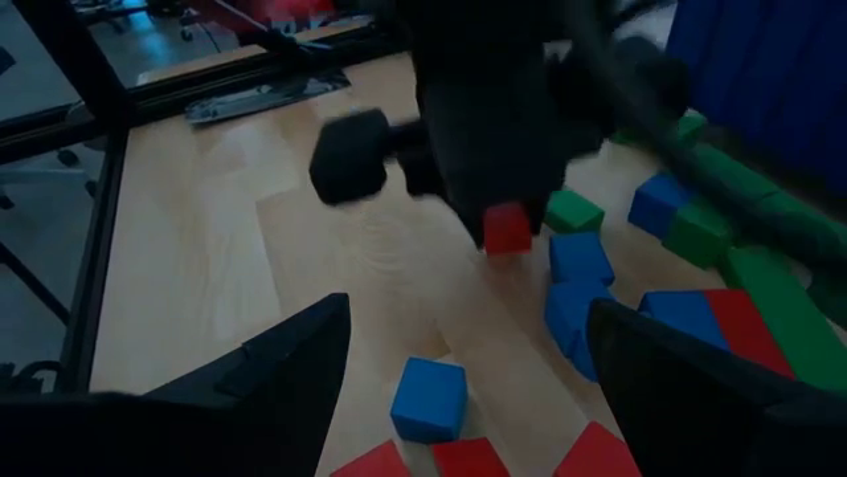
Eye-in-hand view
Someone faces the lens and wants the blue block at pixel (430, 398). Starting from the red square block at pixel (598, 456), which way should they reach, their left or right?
right

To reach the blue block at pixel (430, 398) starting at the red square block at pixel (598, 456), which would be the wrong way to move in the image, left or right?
right

